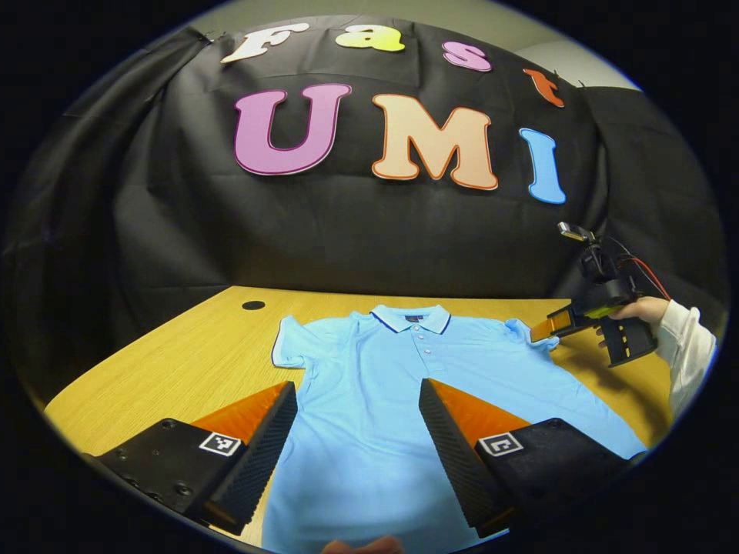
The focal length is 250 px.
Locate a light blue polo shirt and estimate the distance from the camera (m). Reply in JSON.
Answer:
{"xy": [401, 384], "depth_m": 0.283}

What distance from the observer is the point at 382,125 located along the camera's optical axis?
0.501 meters

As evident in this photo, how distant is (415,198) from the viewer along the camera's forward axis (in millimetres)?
569

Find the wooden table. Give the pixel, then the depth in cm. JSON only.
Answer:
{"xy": [193, 362], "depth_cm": 27.0}

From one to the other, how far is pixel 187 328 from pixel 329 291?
372 mm

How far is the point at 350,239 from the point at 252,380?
434mm

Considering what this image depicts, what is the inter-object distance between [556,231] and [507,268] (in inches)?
9.16

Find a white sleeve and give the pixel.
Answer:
[686, 346]

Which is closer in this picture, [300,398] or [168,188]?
[300,398]

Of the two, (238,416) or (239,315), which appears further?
(239,315)

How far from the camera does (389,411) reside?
232mm

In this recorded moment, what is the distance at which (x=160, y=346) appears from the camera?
282 millimetres

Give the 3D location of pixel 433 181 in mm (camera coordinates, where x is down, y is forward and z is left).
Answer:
(-269, 554, -158)

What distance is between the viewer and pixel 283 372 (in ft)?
0.957

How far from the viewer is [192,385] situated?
0.221m

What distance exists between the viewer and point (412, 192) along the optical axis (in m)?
0.563

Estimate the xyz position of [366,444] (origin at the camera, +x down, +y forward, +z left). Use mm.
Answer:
(177, 180, 1)

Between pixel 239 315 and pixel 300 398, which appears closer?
pixel 300 398

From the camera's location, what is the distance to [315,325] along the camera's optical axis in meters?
0.436

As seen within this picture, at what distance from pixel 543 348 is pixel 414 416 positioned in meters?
0.292
